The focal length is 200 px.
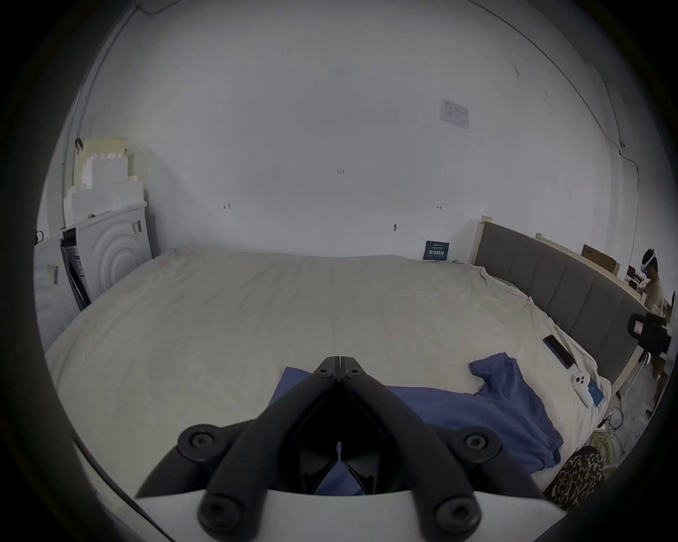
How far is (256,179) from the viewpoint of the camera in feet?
3.143

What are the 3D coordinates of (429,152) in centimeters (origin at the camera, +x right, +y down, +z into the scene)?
(51.9, -68.4, 94.5)

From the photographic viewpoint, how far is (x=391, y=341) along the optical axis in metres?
0.494

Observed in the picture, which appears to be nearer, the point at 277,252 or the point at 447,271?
the point at 447,271

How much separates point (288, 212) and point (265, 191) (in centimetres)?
18.0

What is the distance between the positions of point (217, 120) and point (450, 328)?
58.99 inches

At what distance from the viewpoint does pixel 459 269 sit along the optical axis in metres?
1.012

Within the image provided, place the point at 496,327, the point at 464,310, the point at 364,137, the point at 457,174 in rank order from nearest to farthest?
the point at 496,327, the point at 464,310, the point at 364,137, the point at 457,174

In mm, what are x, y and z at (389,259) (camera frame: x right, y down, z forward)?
(276, -69, 1089)

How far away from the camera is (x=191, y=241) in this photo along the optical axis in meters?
1.058

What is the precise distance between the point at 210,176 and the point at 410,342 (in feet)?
4.178

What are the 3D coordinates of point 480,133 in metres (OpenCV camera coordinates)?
(0.912, -0.899, 0.878)

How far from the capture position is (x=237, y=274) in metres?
0.773

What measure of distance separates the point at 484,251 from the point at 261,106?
1550mm

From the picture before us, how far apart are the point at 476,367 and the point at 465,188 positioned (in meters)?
1.102

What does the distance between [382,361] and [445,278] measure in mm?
640

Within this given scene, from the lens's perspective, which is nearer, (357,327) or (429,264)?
(357,327)

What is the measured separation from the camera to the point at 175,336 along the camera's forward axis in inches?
15.81

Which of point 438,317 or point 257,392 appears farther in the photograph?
point 438,317

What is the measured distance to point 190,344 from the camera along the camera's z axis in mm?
392

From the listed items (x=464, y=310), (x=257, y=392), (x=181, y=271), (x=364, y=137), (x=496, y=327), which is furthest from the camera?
(x=364, y=137)

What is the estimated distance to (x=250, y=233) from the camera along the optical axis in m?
1.073

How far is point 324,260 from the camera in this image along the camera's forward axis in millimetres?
1011
